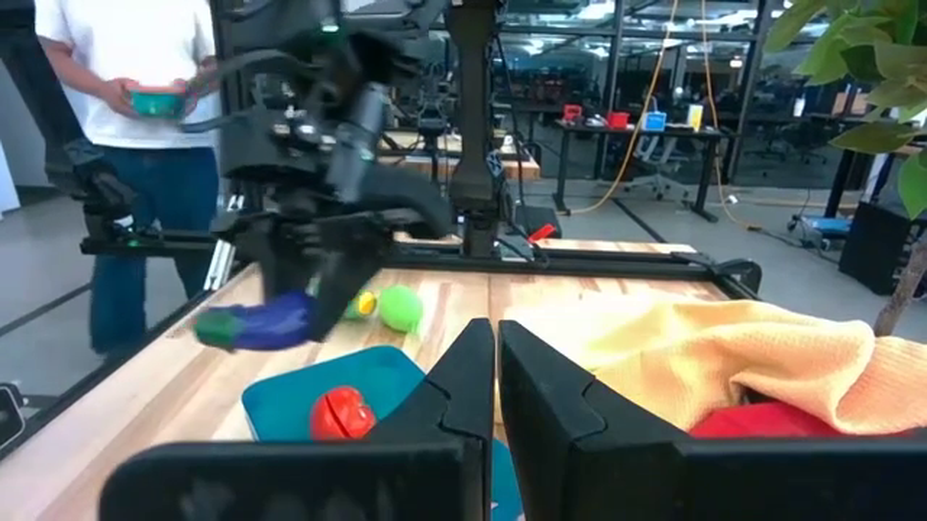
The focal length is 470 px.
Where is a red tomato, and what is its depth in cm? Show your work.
Location: (342, 420)
Edge pixels: (310, 413), (372, 413)
Apparent size = 372 - 310 = 62 px
Real size: about 4.5 cm
Distance = focal length * real size / apparent size = 470 * 4.5 / 62 = 34.1 cm
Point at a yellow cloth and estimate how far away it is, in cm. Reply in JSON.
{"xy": [690, 352], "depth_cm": 32.8}
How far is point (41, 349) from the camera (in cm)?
201.1
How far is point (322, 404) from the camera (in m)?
0.340
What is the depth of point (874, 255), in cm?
295.2
